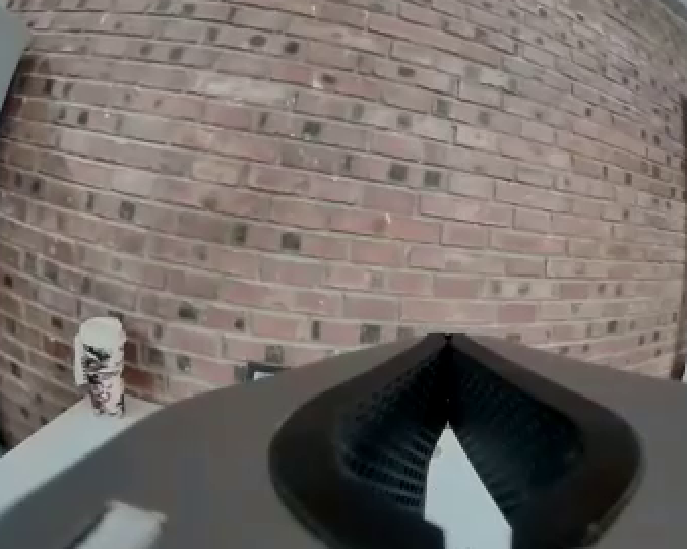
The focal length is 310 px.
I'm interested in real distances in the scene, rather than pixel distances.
- How far does the spot at pixel [171, 33] sit from the spot at pixel [456, 98]? Use a full sentence.
- In the real scene, the spot at pixel [456, 98] and the spot at pixel [171, 33] are separated by 66.3 cm, point to point.
- How far would I have to move to get from the spot at pixel [513, 141] to the spot at pixel [246, 5] in a straight line? Use a full sentence.
- Measured in 3D, the distance from the spot at pixel [513, 141] to the spot at pixel [246, 5] is 69.9 cm.
- What's the camera depth reading for the spot at pixel [513, 141]? Use a full sentence.
- Measured from the camera, the spot at pixel [513, 141] is 59.1 cm away.
- How long would a straight line from the spot at pixel [383, 153] to the spot at pixel [271, 186] be? Use a full sentence.
- The distance separating the spot at pixel [383, 153] and the spot at pixel [271, 186] is roughly 23.2 cm.
